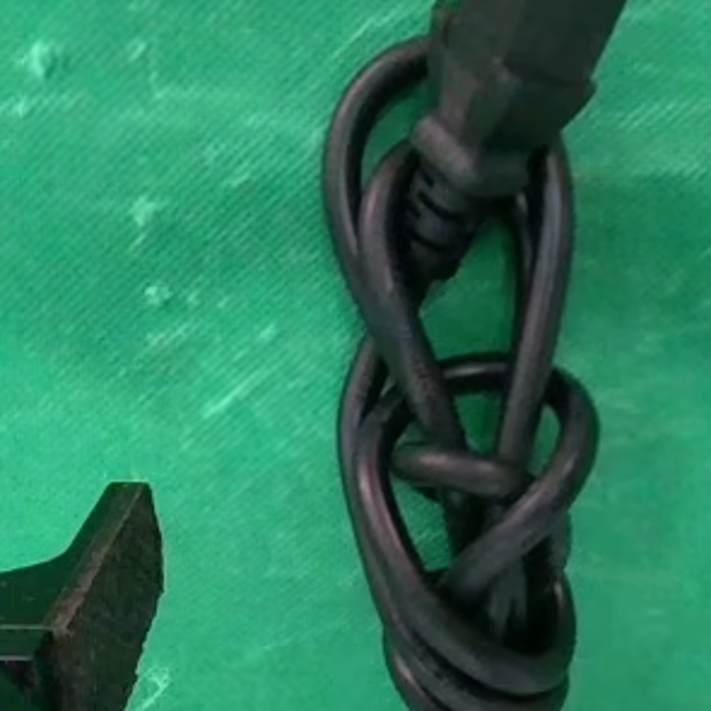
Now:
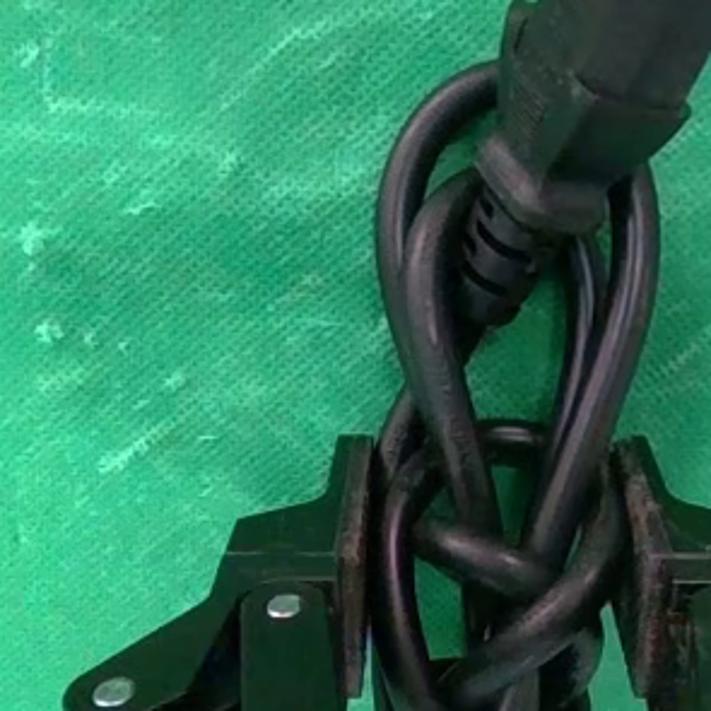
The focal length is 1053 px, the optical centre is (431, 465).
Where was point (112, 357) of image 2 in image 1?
[212, 314]
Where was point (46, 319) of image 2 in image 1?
[155, 282]
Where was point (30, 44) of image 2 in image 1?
[137, 40]
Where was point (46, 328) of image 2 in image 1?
[155, 291]
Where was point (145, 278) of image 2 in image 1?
[242, 243]
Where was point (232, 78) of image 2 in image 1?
[316, 63]
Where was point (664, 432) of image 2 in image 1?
[701, 365]
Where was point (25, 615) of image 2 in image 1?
hidden
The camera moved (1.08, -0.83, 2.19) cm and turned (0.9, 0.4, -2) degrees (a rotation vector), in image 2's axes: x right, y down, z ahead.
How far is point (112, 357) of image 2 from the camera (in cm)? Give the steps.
Same point in image 1: (212, 314)
Lens distortion: small
Corrected for the turn = (212, 314) rotated by (-0.9, -0.4, 2) degrees = (210, 323)
Parallax in x = 210 - 112 = 98 px
Pixels from centre = 210 - 431 = -221 px
Depth = (focal length × move right - pixels from centre × move ahead) / parallax = (1053 × 1.08 - (-221) × 2.19) / 98 = (1137.24 - (-483.99)) / 98 = 1621.23 / 98 = 16.5 cm
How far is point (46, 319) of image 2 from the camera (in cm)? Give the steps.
Same point in image 1: (155, 282)
Lens distortion: small
Corrected for the turn = (155, 282) rotated by (-0.9, -0.4, 2) degrees = (154, 289)
Parallax in x = 154 - 46 = 108 px
Pixels from centre = 154 - 431 = -277 px
Depth = (focal length × move right - pixels from centre × move ahead) / parallax = (1053 × 1.08 - (-277) × 2.19) / 108 = (1137.24 - (-606.63)) / 108 = 1743.87 / 108 = 16.1 cm
